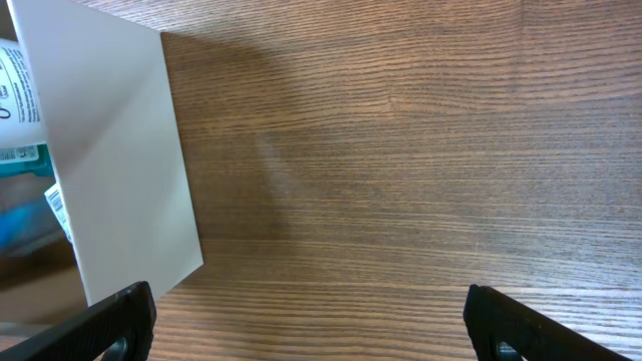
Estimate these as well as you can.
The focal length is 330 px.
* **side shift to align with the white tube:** Left 0.15m.
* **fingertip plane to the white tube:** 0.08m.
